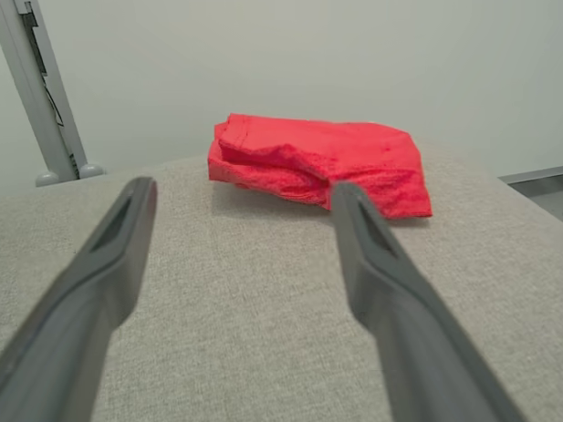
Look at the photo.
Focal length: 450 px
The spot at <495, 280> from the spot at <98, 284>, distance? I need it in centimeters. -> 25.8 cm.
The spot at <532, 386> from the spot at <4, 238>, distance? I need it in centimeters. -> 35.5 cm.
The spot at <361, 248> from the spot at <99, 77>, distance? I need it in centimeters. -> 63.2 cm.
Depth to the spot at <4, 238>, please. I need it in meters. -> 0.332 m.
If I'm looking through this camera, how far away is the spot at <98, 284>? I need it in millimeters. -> 76 mm.
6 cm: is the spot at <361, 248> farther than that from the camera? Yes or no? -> Yes.
